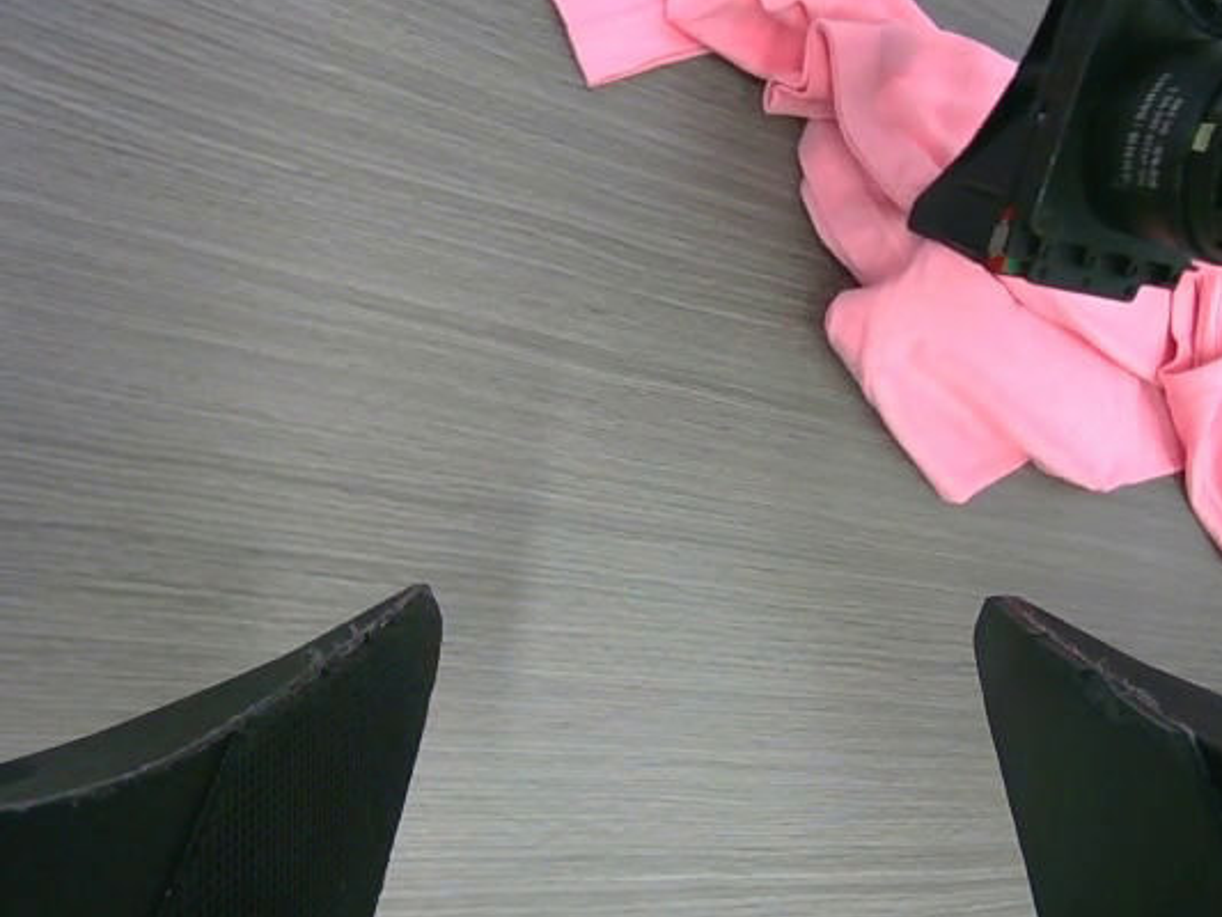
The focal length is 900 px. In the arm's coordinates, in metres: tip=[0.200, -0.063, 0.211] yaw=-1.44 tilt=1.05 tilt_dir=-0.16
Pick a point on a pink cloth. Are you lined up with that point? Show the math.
Pink cloth: at (996, 374)
Spot straight below the gripper: (477, 600)
Error right in the image ≈ 0.245 m
Error up in the image ≈ 0.109 m
Image right, in the arm's axes = (cos(yaw), sin(yaw)) = (cos(-1.44), sin(-1.44)) = (0.130, -0.991)
Image up, in the arm's axes = (-sin(yaw), cos(yaw)) = (0.991, 0.130)
Move = error right * image right + error up * image up = 0.245 * (0.130, -0.991) + 0.109 * (0.991, 0.130) = (0.140, -0.229) m
Target = tip + move = (0.200, -0.063) + (0.140, -0.229) = (0.340, -0.292) m
Length of the move = sqrt(0.140^2 + (-0.229)^2) = 0.268 m
Lined up (within 0.02 m)? 0.268 >= 0.02, so no
